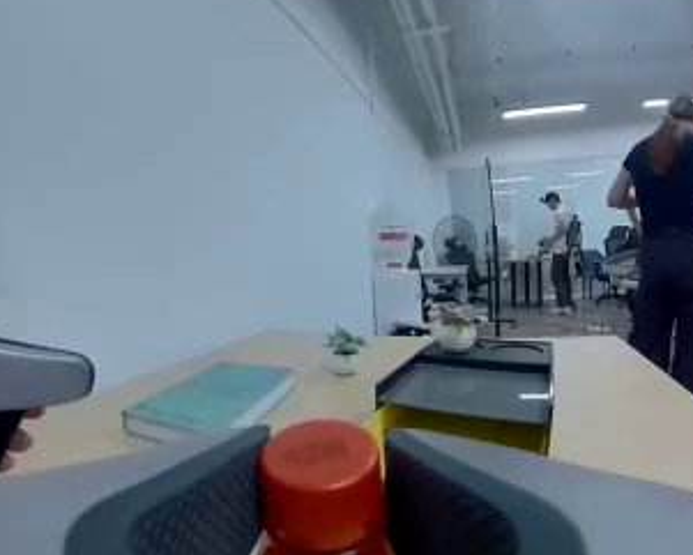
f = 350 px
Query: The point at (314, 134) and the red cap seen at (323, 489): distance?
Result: About 5.8 ft.
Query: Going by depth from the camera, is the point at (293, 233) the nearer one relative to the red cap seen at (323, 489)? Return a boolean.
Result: False
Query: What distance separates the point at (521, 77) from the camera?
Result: About 15.7 ft.
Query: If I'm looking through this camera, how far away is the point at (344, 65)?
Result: About 7.1 ft.
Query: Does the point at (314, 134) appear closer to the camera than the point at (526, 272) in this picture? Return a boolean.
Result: True
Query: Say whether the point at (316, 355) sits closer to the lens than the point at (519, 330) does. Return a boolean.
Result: True
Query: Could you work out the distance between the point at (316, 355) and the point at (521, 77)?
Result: About 19.5 ft.
